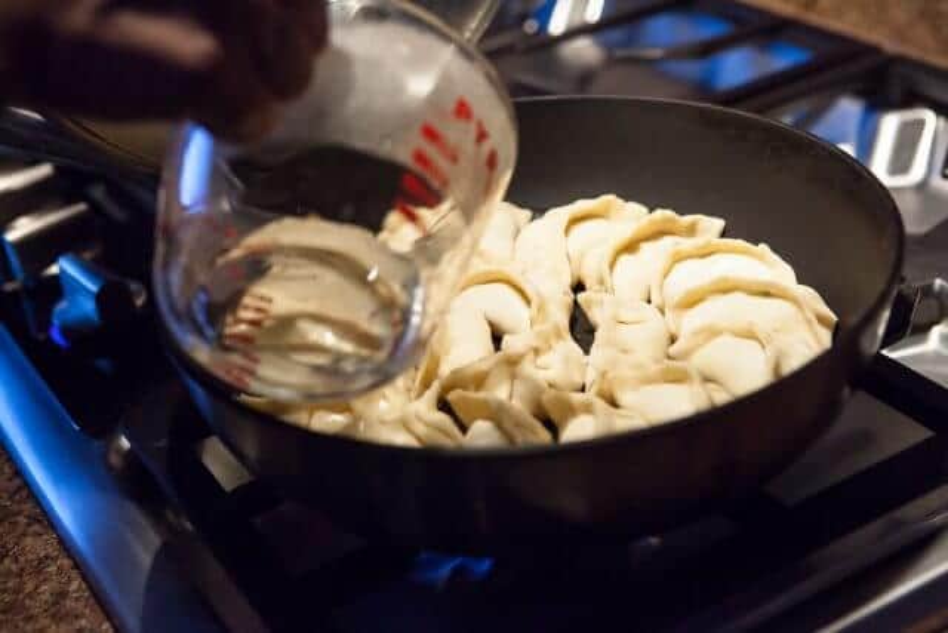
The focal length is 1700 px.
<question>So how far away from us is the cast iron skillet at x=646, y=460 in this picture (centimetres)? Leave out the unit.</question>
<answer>56.6</answer>
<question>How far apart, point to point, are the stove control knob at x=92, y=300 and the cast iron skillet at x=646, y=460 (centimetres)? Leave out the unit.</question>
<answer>33.8</answer>
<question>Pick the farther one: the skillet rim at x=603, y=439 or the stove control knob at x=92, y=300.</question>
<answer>stove control knob</answer>
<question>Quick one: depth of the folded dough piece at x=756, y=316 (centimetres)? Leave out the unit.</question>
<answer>70.7</answer>
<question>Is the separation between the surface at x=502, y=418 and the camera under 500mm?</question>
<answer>no</answer>
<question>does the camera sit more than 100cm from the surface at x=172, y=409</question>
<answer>no</answer>
